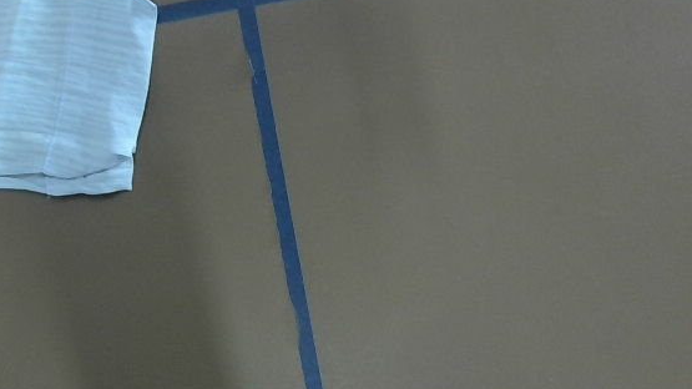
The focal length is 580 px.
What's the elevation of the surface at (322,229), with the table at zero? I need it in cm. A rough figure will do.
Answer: 0 cm
